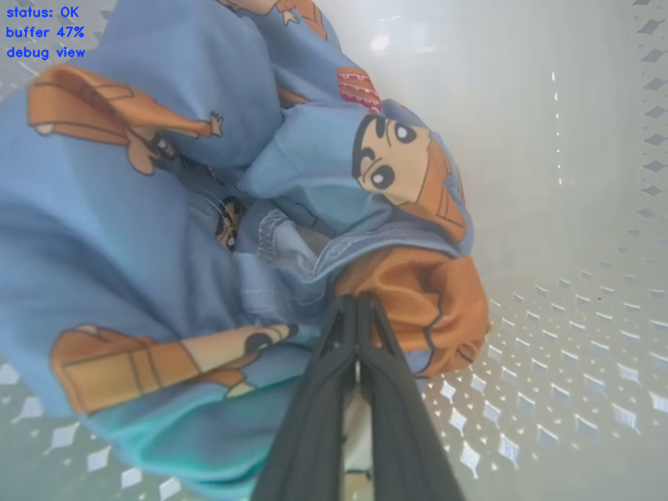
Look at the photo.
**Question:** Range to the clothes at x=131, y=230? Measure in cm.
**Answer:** approximately 8.8 centimetres

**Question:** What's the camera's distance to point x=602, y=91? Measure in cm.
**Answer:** approximately 14.0 centimetres

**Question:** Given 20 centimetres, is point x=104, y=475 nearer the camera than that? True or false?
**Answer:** true

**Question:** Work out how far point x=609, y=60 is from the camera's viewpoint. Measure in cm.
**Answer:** approximately 13.5 centimetres

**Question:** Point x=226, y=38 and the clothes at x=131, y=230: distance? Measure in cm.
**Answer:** approximately 6.2 centimetres

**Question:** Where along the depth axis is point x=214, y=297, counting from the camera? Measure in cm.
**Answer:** approximately 9.4 centimetres

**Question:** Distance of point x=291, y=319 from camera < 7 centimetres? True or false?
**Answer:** false

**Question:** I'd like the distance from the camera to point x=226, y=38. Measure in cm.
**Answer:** approximately 10.3 centimetres

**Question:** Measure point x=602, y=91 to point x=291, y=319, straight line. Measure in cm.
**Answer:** approximately 16.4 centimetres

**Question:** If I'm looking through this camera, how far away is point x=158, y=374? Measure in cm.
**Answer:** approximately 7.7 centimetres

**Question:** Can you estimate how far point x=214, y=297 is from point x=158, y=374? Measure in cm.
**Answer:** approximately 2.3 centimetres

